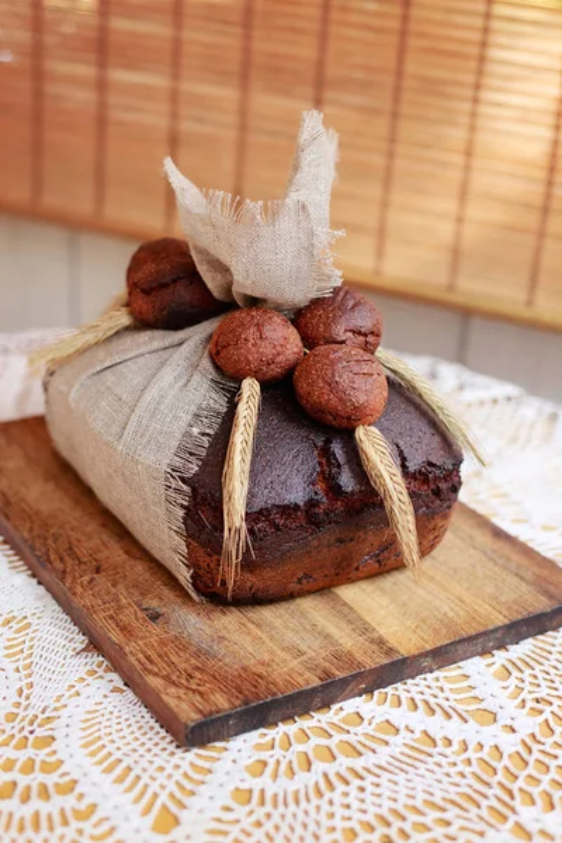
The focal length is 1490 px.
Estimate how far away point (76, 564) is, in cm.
66.4
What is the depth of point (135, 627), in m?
0.62
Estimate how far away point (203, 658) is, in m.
0.60
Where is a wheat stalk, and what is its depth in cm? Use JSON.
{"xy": [239, 482], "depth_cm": 61.2}
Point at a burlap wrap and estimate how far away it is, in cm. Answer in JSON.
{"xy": [173, 373], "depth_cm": 66.5}
